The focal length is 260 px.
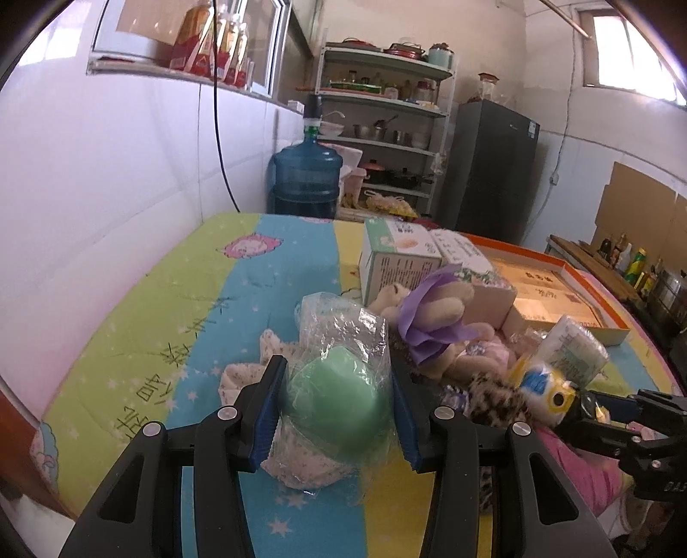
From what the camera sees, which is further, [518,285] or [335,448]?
[518,285]

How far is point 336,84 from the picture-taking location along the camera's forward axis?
1.472 metres

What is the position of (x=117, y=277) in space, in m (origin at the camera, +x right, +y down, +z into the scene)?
(-0.259, -0.020, 0.230)

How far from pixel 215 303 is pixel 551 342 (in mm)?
304

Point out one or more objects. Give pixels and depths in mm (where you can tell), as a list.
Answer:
- speckled cloth [245,374]: 153 mm
- blue water jug [307,180]
- crinkled clear bag [339,412]
- bright quilt [172,309]: 227 mm

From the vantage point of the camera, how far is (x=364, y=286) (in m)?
0.256

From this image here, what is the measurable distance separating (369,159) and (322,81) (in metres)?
0.785

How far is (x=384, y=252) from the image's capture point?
0.741 feet

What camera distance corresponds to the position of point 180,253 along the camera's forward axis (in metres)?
0.322

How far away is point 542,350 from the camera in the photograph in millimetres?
160

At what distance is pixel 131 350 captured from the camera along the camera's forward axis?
0.176 meters

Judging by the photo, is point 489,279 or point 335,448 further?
point 489,279

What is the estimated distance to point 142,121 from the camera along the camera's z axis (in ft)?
0.686

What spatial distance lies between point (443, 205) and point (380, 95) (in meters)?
1.078

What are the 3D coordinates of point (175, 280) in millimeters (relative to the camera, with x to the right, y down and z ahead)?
(-190, -16, 267)

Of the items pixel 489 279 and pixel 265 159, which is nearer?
pixel 489 279

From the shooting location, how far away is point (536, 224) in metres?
1.713

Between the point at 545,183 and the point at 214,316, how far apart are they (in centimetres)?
241.9
